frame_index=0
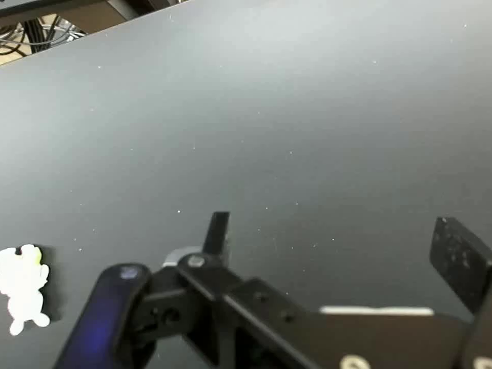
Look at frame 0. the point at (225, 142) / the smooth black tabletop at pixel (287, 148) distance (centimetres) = 7.0
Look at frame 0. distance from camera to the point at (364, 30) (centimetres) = 41.2
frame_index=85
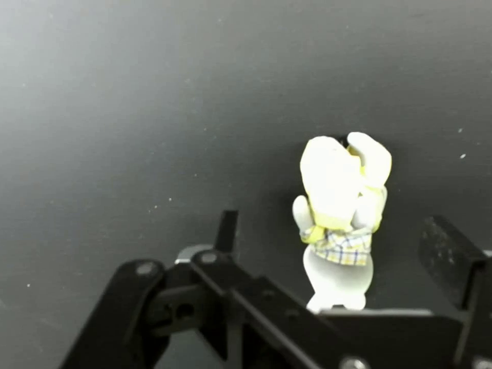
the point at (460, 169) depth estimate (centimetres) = 18.4
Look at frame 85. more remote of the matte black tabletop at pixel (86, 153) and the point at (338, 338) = matte black tabletop at pixel (86, 153)
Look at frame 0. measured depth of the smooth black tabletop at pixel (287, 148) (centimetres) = 42.8
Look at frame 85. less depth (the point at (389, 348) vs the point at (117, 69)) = point at (389, 348)
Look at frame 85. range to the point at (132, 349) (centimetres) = 8.3
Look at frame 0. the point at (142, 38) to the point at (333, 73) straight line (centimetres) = 21.3
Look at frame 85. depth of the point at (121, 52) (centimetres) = 17.3
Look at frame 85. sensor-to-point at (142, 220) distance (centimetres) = 20.2
